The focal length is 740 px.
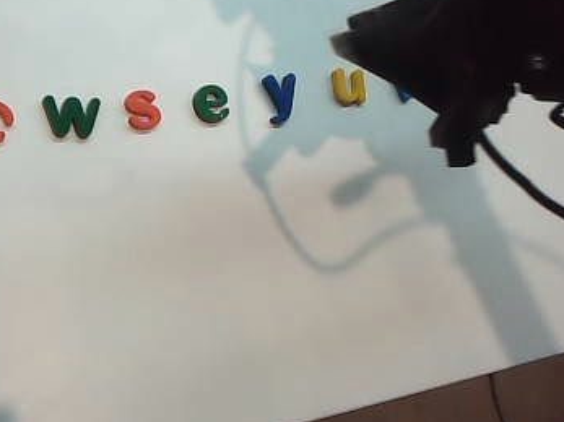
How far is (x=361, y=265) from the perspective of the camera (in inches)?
19.19

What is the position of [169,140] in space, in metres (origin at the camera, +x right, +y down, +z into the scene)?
(-0.067, -0.043, 0.439)

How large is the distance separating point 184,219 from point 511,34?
0.679 ft

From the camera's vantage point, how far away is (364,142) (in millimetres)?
506

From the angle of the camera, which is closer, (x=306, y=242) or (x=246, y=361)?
(x=246, y=361)

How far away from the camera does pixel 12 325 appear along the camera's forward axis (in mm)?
380

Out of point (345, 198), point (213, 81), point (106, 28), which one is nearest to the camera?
point (106, 28)

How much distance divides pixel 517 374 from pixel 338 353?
1179mm

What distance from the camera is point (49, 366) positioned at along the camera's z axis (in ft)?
1.263

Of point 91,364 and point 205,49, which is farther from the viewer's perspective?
point 205,49

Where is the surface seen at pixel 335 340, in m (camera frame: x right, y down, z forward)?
(0.033, 0.080, 0.468)

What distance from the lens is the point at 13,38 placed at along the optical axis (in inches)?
15.95

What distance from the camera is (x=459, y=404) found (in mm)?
1463

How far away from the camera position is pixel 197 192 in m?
0.442

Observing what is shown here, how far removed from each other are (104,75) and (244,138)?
9.6 cm

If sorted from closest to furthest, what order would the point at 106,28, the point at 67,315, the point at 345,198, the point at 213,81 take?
the point at 67,315 → the point at 106,28 → the point at 213,81 → the point at 345,198

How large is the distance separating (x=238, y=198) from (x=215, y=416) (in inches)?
5.07

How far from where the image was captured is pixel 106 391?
397 millimetres

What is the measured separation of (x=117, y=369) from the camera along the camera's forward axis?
40.2cm

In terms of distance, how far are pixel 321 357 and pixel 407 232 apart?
0.107m

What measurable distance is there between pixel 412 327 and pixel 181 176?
18.3 cm

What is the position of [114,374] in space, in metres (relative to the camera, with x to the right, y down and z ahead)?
(-0.092, 0.090, 0.400)

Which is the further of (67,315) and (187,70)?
(187,70)
